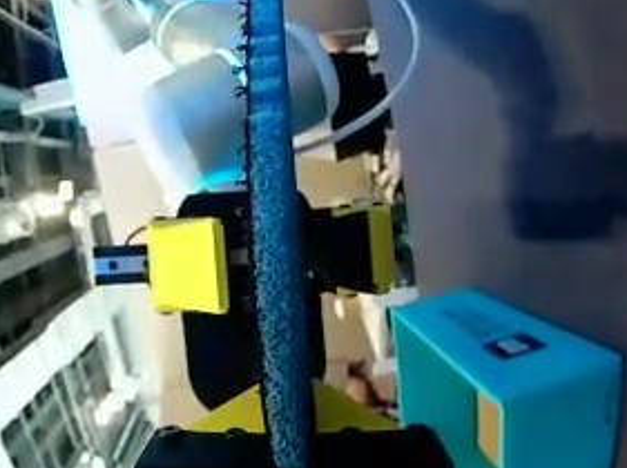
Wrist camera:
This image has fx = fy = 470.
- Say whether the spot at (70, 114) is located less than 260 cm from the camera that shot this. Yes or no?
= no
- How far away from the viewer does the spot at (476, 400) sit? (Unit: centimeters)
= 74
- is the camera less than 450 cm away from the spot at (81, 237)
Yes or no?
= no
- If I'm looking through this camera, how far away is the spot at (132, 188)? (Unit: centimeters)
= 227
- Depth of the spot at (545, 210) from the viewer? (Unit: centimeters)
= 48
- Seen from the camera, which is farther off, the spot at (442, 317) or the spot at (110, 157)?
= spot at (110, 157)
